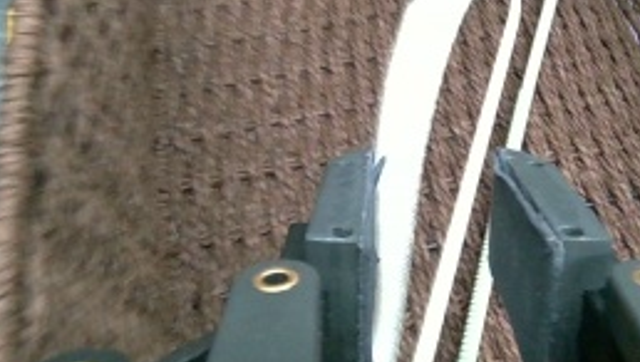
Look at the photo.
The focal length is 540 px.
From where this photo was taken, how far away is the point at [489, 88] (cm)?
25.7 centimetres.
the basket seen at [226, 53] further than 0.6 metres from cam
No.
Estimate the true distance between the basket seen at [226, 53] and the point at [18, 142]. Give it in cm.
16.8 centimetres.
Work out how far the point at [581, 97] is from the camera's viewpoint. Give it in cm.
25.4 centimetres.
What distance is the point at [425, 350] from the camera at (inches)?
8.0 inches.
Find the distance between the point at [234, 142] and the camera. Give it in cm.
24.7 centimetres.
